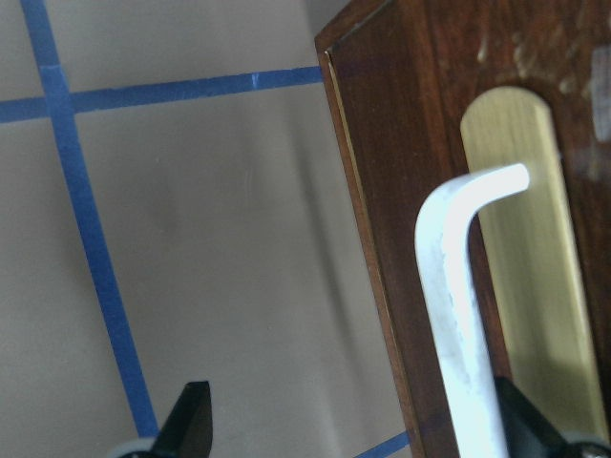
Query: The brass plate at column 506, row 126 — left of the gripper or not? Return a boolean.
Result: False
